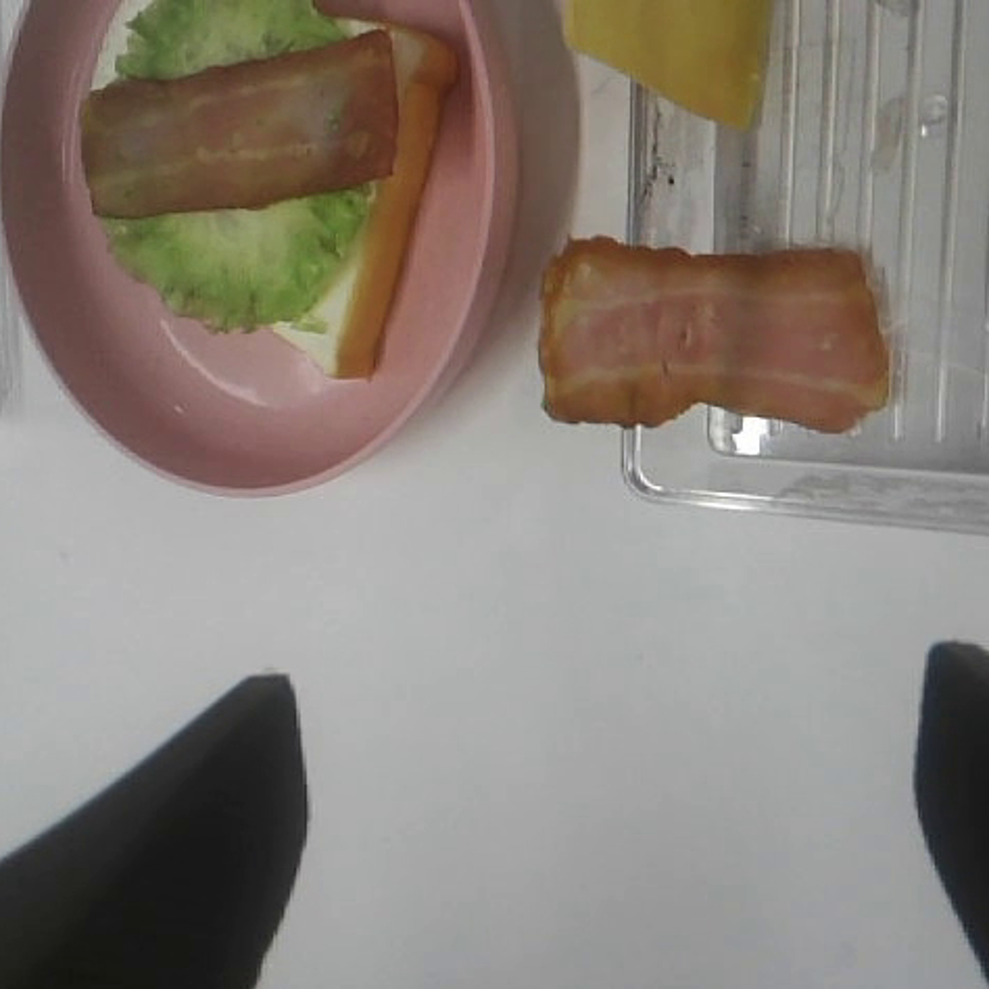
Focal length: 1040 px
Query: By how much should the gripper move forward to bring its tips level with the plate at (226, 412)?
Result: About 25.8 centimetres along the axis.
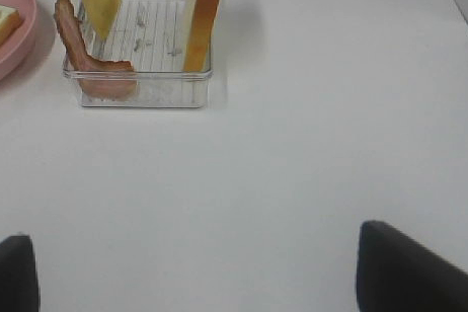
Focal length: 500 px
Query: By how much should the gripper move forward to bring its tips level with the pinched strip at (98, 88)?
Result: About 34.6 centimetres along the axis.
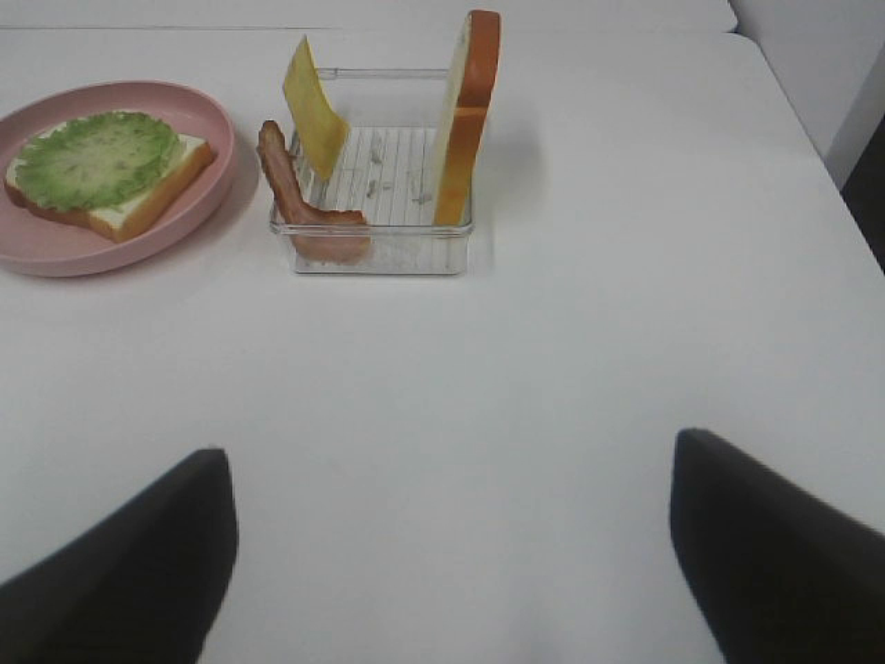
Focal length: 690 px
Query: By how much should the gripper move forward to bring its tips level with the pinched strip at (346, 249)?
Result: About 34.5 centimetres along the axis.
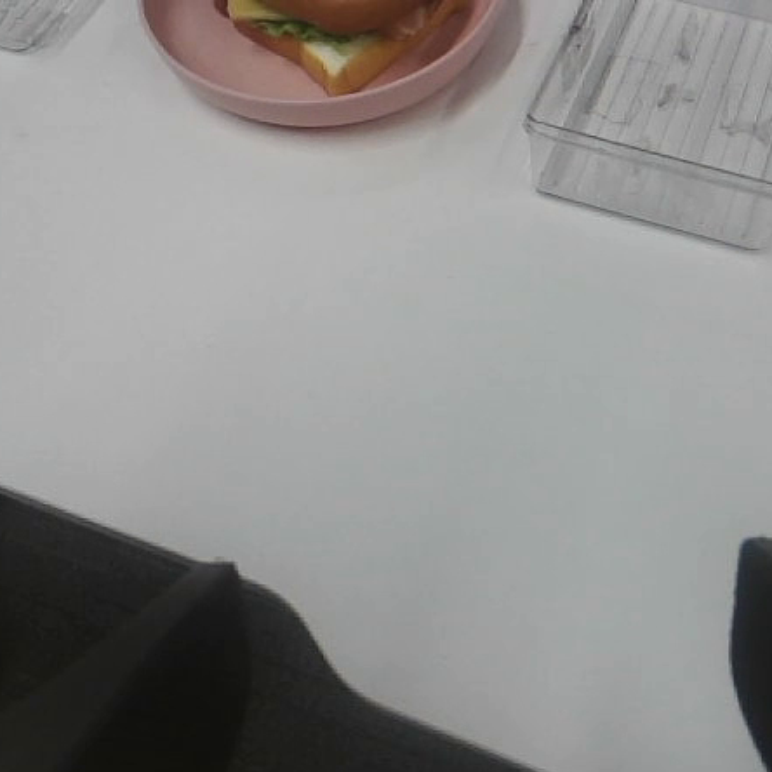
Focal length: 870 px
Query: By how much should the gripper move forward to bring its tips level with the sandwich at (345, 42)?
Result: About 40.1 centimetres along the axis.
